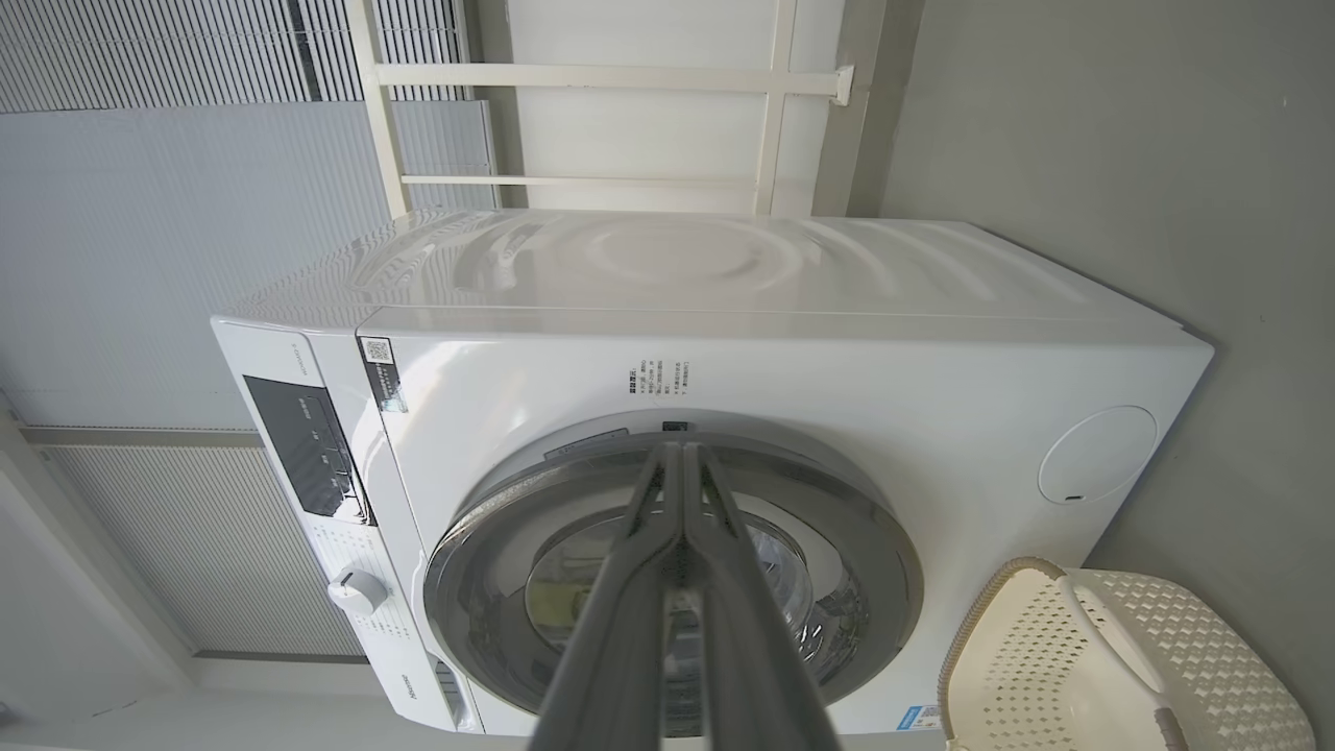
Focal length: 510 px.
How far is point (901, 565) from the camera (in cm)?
39.7
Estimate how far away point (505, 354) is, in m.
0.372
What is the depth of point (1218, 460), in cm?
39.8
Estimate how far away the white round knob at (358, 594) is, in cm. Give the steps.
True span ≈ 4.9 cm
Endpoints: (338, 575), (374, 609)
Span in pixels = √((374 - 338)² + (609 - 575)²) = 50 px
Distance from the camera = focal length × true span / span in pixels = 510 × 4.9 / 50 = 50.0 cm
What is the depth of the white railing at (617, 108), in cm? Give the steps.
True span ≈ 75.2 cm
Endpoints: (367, 108), (783, 108)
Span in pixels = 783 - 367 = 416 px
Distance from the camera = focal length × true span / span in pixels = 510 × 75.2 / 416 = 92.2 cm
